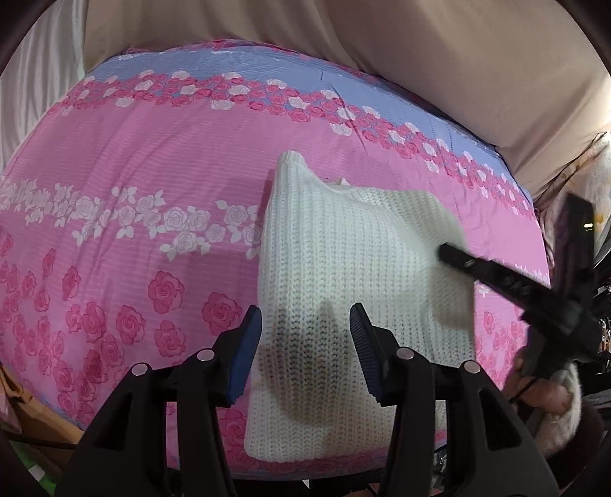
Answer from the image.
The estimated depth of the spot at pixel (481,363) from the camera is 245mm.
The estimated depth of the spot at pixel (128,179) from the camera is 209mm.
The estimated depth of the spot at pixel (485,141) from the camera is 527mm.
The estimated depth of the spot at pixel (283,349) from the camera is 133mm.
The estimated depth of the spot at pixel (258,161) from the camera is 270mm.
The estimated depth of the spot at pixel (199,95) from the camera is 296mm.
